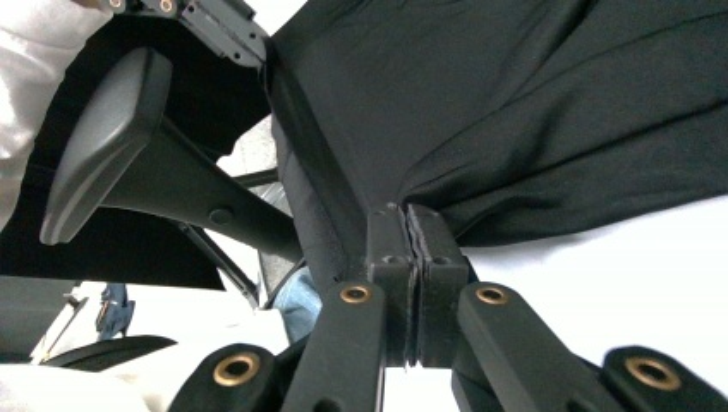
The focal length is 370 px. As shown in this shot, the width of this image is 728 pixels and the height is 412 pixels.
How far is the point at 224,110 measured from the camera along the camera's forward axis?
4.062 feet

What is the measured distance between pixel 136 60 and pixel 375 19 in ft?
0.624

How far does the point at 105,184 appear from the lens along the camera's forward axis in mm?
303

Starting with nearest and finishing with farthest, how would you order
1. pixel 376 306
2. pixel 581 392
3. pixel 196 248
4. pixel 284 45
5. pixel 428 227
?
pixel 581 392 → pixel 376 306 → pixel 428 227 → pixel 284 45 → pixel 196 248

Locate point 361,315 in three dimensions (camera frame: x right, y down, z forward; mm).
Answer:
(0, 20, 67)

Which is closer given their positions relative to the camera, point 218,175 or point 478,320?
point 478,320

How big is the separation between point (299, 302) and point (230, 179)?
0.162 meters

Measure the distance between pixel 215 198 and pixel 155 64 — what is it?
0.493 ft

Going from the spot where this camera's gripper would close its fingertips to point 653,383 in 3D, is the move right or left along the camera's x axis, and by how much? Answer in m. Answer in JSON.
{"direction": "right", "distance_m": 0.031}

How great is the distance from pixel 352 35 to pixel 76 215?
0.313m

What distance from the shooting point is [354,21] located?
20.1 centimetres

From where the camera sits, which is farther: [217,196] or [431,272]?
[217,196]

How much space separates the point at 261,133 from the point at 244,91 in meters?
0.383

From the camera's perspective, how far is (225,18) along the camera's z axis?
182 mm

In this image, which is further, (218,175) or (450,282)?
(218,175)

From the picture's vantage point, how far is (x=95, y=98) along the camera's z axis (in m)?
0.291

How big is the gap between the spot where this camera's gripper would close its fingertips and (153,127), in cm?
22.3

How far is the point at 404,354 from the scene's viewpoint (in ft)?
0.278

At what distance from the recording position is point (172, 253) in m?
1.160

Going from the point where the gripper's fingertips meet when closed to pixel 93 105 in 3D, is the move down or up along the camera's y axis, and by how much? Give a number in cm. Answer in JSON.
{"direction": "up", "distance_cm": 8.5}

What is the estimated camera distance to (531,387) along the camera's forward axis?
51mm

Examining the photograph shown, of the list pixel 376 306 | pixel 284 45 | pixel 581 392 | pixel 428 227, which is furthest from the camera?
pixel 284 45

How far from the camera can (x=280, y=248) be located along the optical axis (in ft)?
1.502

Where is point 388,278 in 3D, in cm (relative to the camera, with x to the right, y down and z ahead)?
(0.5, 1.6, 8.1)

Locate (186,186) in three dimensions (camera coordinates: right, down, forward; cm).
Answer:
(-17.2, -1.9, 36.2)

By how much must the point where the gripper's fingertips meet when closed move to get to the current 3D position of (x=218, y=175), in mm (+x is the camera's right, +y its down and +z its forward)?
(-156, -37, 267)
